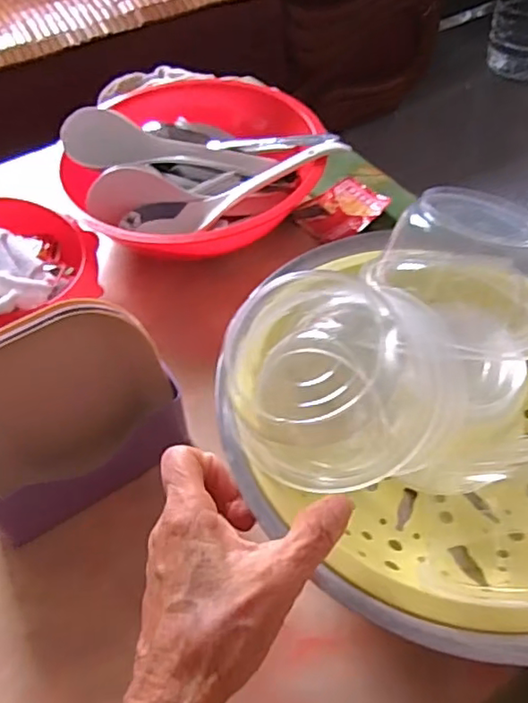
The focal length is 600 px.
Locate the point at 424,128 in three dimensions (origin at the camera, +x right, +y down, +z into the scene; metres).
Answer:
(0.485, -0.676, 1.809)

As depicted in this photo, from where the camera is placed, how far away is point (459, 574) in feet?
1.138

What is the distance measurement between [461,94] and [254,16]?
0.859 meters

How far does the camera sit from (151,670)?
0.244 metres

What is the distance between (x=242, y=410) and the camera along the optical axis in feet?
1.130

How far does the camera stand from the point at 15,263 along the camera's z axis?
1.676 feet

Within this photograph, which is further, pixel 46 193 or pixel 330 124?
pixel 330 124

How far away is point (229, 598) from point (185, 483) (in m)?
0.059

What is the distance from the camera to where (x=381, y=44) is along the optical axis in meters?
1.433

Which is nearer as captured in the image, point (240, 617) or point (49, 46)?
point (240, 617)

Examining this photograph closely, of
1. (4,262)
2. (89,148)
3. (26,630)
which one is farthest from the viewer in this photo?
(89,148)

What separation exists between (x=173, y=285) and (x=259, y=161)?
14.1 centimetres

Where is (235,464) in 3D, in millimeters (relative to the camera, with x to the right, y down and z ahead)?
(-16, 62, 331)

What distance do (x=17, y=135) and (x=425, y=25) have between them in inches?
39.41

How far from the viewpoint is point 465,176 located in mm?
1871

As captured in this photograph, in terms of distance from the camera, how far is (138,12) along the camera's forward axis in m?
1.088

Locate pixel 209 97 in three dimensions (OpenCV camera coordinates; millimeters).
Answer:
(-56, -260, 609)

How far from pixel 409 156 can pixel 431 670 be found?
1.725m

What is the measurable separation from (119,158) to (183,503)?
1.304 feet

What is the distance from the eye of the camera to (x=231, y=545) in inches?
10.70

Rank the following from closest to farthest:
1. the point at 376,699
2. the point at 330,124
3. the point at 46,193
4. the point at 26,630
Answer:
the point at 376,699 → the point at 26,630 → the point at 46,193 → the point at 330,124

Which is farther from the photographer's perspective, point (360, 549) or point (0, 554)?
point (0, 554)

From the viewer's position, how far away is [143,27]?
109.5 centimetres
